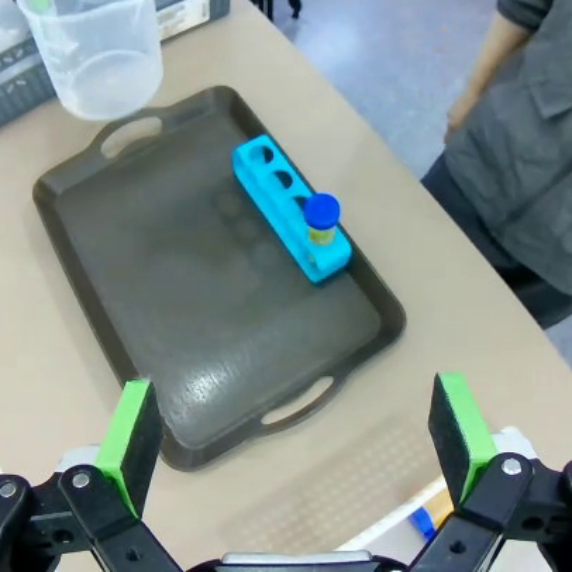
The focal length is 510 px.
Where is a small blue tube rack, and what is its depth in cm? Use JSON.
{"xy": [279, 192], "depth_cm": 53.4}
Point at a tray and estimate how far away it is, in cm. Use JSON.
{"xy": [197, 303], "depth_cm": 54.1}
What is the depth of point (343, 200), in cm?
60.3
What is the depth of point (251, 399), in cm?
50.3
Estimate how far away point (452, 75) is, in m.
1.903
